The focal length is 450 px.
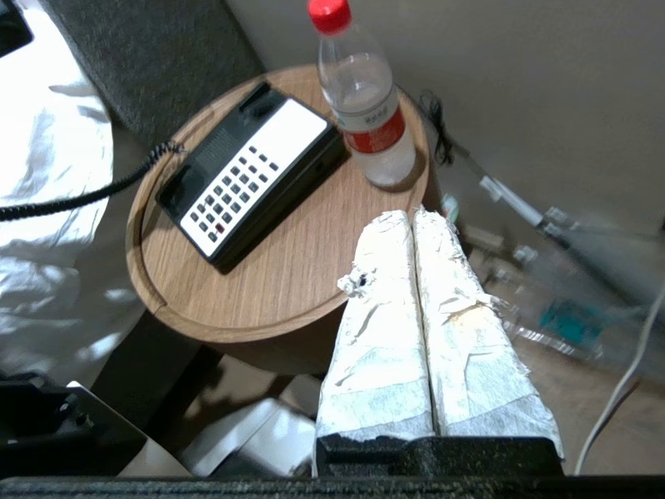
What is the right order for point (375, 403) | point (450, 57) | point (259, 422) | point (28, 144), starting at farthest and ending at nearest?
point (259, 422), point (28, 144), point (450, 57), point (375, 403)

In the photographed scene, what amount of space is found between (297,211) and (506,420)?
1.541 feet

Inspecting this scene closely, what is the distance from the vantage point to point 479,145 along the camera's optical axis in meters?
0.698

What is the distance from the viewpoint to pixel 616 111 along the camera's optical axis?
486 mm

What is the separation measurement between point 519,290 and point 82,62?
908mm

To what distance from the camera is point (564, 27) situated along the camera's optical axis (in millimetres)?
437

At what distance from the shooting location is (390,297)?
8.8 centimetres

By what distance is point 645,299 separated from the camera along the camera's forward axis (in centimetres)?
64.0

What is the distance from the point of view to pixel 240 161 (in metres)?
0.530

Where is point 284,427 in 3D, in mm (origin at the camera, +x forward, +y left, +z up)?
(772, 80, -305)

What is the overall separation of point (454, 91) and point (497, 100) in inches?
2.63

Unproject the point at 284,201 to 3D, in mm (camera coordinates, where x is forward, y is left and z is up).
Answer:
(513, 53, 54)

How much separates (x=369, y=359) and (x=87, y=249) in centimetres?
79.2

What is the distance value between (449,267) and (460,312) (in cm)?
1.4

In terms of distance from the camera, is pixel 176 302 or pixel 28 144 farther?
pixel 28 144

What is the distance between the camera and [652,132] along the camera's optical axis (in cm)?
48.0

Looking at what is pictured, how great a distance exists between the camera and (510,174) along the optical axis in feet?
2.348

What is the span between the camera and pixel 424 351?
78 millimetres

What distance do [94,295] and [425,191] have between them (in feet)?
2.028

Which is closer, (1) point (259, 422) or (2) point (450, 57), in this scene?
(2) point (450, 57)

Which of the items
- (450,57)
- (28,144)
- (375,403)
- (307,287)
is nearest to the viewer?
(375,403)

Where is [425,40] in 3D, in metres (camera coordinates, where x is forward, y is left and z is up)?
(0.573, -0.122, 0.272)

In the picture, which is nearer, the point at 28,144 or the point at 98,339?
the point at 28,144
